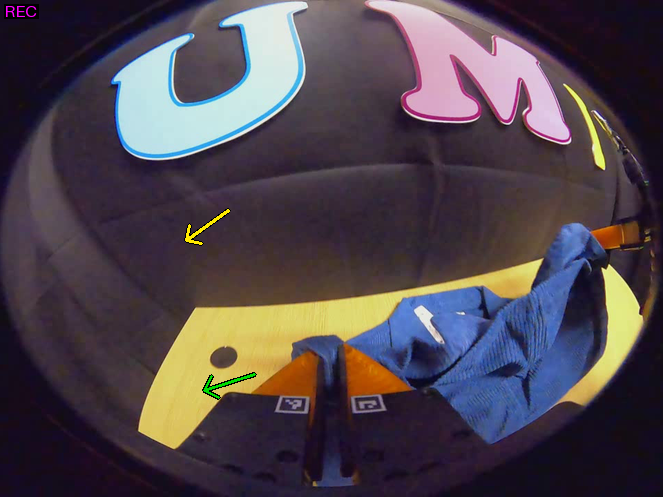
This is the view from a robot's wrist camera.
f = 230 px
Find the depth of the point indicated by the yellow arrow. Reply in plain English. As far as I can tell, the point indicated by the yellow arrow is 12.3 in from the camera.
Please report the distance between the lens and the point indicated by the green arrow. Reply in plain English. From the lens, the point indicated by the green arrow is about 9.6 in away.
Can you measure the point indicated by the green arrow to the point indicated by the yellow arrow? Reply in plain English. The segment joining the point indicated by the green arrow and the point indicated by the yellow arrow has a length of 11.4 in.
